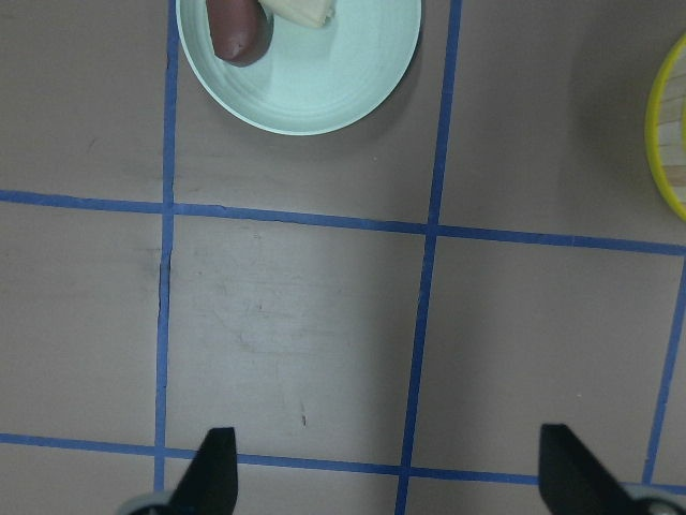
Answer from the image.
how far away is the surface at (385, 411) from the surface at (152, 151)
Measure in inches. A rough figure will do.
~13 inches.
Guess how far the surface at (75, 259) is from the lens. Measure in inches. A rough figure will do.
~18 inches.
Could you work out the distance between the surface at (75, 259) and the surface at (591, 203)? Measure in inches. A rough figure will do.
~19 inches.
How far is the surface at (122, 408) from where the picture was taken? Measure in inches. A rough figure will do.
~19 inches.
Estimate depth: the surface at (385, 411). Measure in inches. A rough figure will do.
~19 inches.
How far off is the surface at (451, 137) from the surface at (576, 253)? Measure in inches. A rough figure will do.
~6 inches.
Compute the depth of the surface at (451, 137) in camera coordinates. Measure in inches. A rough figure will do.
~17 inches.
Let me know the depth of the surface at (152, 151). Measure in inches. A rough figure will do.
~18 inches.
